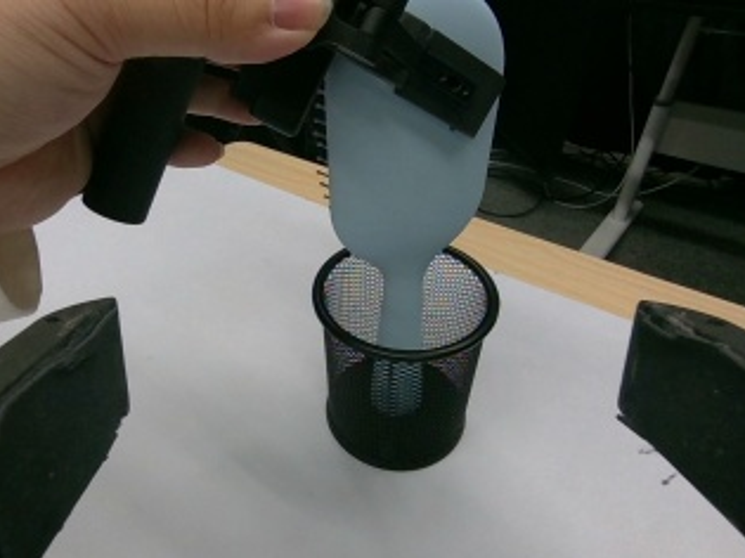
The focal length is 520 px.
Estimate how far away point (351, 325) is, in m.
0.290
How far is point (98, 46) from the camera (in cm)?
12.2
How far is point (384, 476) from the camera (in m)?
0.282
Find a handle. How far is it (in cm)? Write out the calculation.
Position in the image: (157, 79)
Edge pixels: (105, 122), (174, 145)
Size in the image = sqrt((174 - 105)**2 + (145 - 122)**2) = 73 px
True size ~ 2.4 cm
Depth = focal length * true size / size in the image = 520 * 2.4 / 73 = 17.1 cm
